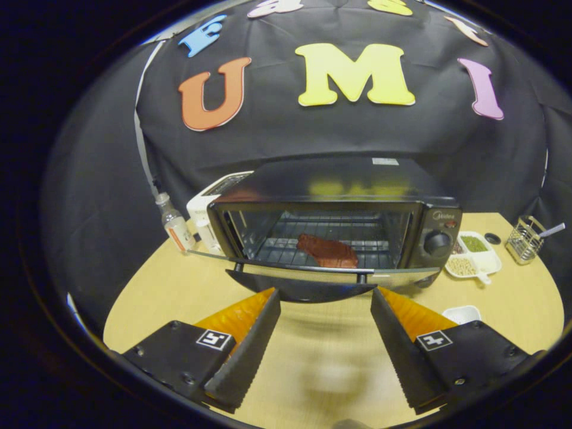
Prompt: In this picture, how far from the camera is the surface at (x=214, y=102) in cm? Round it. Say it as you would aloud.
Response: Fifty-four centimetres.

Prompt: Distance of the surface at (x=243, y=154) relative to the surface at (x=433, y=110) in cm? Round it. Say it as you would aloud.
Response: Sixty-three centimetres.

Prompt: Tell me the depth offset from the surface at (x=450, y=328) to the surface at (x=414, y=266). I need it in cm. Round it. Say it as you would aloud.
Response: Sixteen centimetres.

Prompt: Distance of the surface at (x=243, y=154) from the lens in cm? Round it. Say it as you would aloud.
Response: Sixty-one centimetres.

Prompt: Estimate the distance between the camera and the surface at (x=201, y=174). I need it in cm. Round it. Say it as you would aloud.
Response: Sixty-eight centimetres.

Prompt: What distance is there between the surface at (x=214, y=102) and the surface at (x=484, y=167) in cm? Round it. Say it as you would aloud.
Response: One hundred centimetres.

